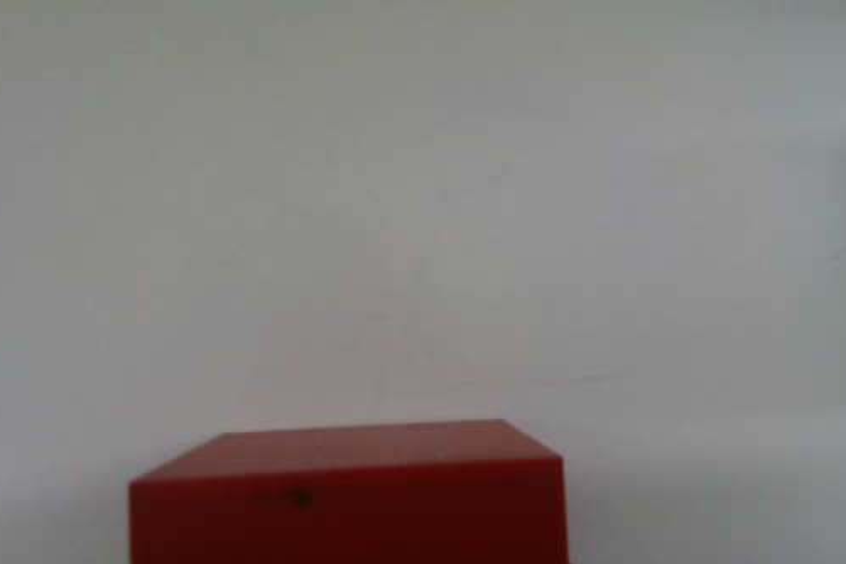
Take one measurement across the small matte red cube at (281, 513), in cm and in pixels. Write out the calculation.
Actual size ≈ 4.8 cm
Endpoints: (129, 513), (564, 513)
Apparent size = 564 − 129 = 435 px
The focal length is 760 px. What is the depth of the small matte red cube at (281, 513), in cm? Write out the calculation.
Distance from the camera = focal length × actual size / apparent size = 760 × 4.8 / 435 = 8.4 cm
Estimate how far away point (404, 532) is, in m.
0.085
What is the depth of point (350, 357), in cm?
12.3
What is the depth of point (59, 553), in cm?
12.6
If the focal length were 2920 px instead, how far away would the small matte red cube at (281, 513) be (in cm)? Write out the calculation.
Distance from the camera = focal length × actual size / apparent size = 2920 × 4.8 / 435 = 32.2 cm
